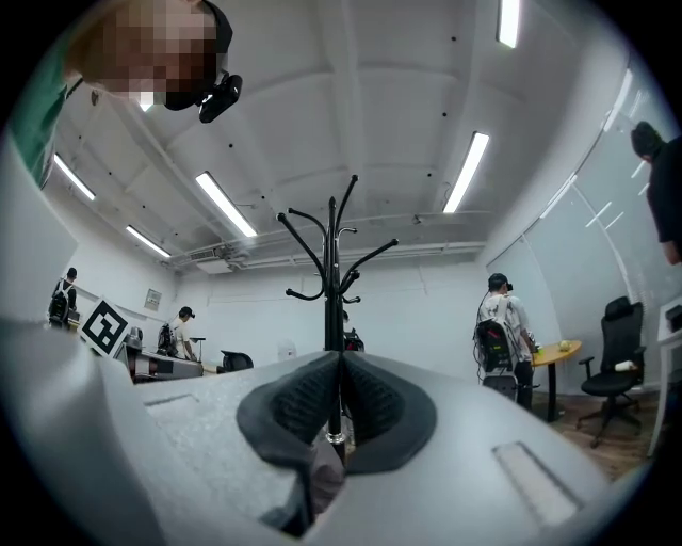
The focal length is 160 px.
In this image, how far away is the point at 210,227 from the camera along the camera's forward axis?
9.467 ft

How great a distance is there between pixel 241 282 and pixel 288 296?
1382 mm

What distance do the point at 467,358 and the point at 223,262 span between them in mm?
5444

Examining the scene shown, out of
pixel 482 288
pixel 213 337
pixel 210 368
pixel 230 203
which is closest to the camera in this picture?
pixel 230 203

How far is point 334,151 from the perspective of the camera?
220.2 centimetres

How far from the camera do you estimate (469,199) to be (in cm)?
249.8

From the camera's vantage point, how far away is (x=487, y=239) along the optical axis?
2643mm

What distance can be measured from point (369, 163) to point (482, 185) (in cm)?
211.7

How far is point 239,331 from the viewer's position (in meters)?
3.030

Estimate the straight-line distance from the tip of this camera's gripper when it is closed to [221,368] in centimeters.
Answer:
163.0

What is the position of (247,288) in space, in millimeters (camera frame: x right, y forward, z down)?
(-2208, 3454, 384)

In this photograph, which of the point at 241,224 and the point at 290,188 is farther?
the point at 290,188

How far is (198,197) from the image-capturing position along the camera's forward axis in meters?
2.291

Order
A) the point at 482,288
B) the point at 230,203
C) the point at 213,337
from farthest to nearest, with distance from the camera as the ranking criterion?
1. the point at 213,337
2. the point at 482,288
3. the point at 230,203

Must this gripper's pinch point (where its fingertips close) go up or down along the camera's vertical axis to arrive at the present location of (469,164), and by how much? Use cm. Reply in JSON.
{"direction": "up", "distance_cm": 131.4}

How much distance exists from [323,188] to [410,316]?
9.513 feet

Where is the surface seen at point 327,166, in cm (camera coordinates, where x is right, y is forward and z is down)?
(-24.1, 244.2, -178.6)

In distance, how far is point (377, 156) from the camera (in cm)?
227.5

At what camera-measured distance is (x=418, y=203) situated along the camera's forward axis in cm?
315.2

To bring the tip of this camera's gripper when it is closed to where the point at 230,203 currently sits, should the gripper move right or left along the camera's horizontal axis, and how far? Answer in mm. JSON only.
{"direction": "left", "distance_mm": 1500}

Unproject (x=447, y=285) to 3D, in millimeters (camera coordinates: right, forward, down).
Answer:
(2135, 2926, 268)

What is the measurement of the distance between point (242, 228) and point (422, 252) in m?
3.188

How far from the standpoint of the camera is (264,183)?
8.346 ft

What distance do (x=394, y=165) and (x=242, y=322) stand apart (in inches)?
170.42

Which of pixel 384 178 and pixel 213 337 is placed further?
pixel 213 337

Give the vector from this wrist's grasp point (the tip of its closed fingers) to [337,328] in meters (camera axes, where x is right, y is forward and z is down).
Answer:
(-0.005, 0.301, 0.096)

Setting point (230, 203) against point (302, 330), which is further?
point (302, 330)
